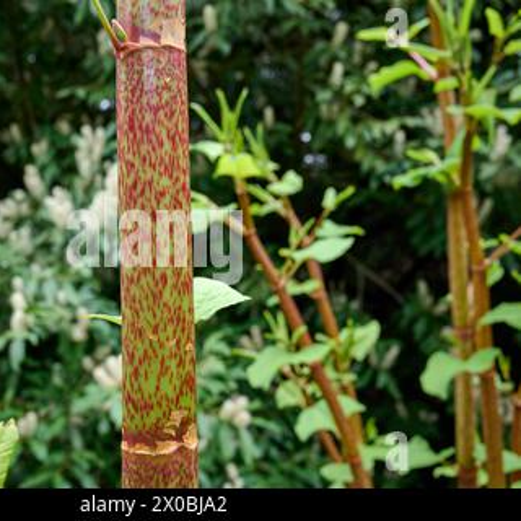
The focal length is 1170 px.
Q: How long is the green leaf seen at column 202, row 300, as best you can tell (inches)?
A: 3.1 inches
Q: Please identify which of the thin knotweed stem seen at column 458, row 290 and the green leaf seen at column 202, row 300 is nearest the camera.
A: the green leaf
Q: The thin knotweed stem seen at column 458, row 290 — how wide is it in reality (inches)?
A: 0.5 inches
